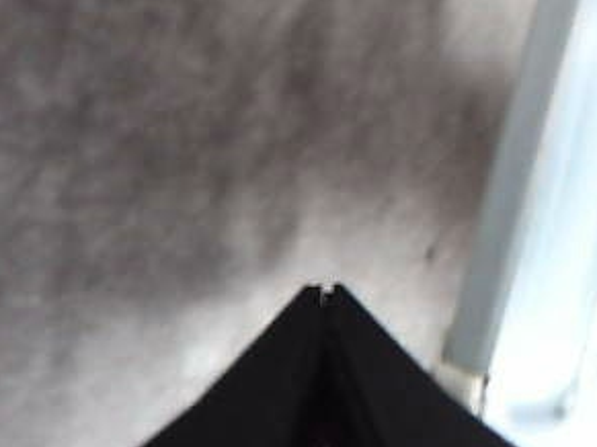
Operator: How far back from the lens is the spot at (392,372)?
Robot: about 4.1 inches
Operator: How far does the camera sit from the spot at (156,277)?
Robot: about 5.2 inches
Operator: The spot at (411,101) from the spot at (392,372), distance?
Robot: about 2.7 inches
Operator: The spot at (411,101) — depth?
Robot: about 6.3 inches
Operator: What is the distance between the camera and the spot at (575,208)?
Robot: about 4.5 inches
